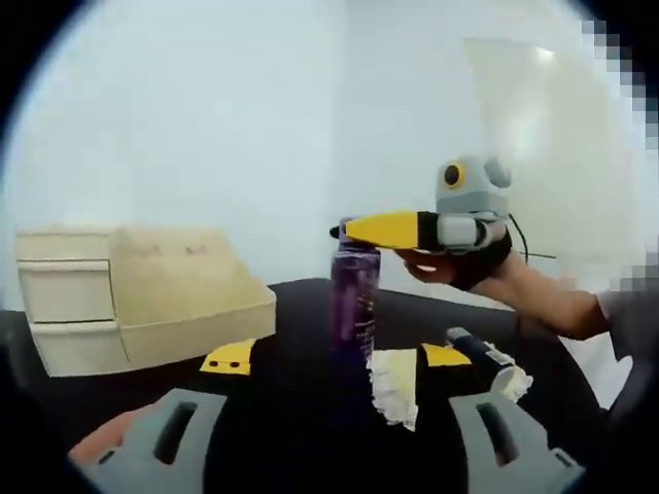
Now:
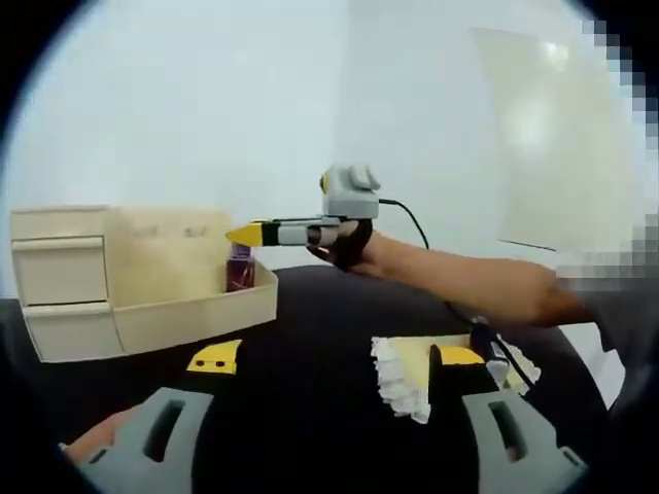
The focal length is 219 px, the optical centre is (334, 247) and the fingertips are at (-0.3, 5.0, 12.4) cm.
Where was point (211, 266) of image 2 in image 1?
[211, 283]
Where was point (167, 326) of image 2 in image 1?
[172, 341]
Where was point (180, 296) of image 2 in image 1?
[184, 314]
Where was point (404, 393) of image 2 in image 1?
[396, 404]
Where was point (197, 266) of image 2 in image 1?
[198, 283]
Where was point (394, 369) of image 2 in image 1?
[388, 381]
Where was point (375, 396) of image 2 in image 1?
[369, 407]
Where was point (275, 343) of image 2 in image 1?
[275, 356]
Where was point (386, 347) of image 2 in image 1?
[381, 359]
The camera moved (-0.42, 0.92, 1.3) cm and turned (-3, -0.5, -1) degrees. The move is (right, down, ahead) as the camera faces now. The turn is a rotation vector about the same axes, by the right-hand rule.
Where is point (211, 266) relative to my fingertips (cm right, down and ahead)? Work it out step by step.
Match in image 1: (211, 283)
Lens distortion: too large to triangulate
Depth ~ 26.4 cm
Right of the camera ~ -16.9 cm
Down from the camera ~ 2.5 cm
Offset = (right, down, depth) - fingertips = (-16.9, 2.5, 26.4) - (-0.3, 5.0, 12.4) = (-16.6, -2.5, 14.0) cm
If I closed now, would that point be between the fingertips? no
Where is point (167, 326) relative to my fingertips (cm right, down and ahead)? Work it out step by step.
Match in image 1: (172, 341)
Lens distortion: too large to triangulate
Depth ~ 16.3 cm
Right of the camera ~ -17.1 cm
Down from the camera ~ 8.1 cm
Offset = (right, down, depth) - fingertips = (-17.1, 8.1, 16.3) - (-0.3, 5.0, 12.4) = (-16.8, 3.1, 3.9) cm
If I closed now, would that point be between the fingertips? no
